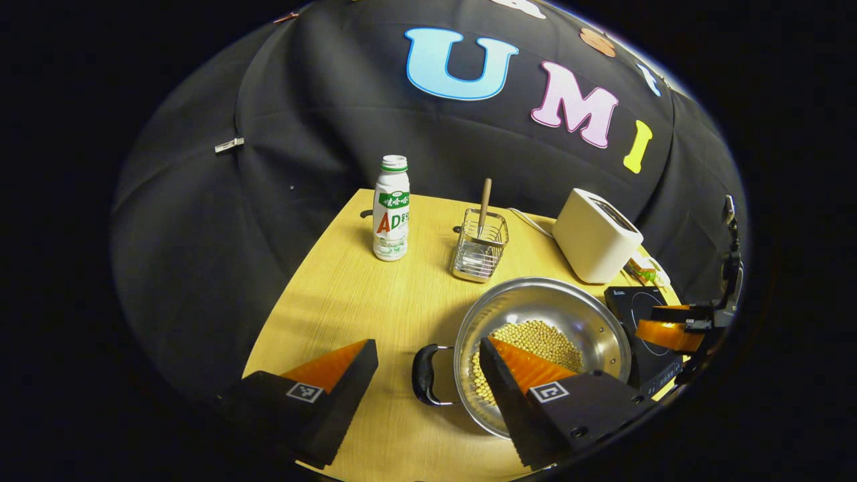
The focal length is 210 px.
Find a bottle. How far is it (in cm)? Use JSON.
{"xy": [391, 209], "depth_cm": 31.3}
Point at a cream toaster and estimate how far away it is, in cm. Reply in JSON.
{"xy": [596, 235], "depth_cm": 35.6}
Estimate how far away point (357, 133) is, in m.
0.513
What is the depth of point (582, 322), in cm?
27.0
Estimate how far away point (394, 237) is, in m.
0.345
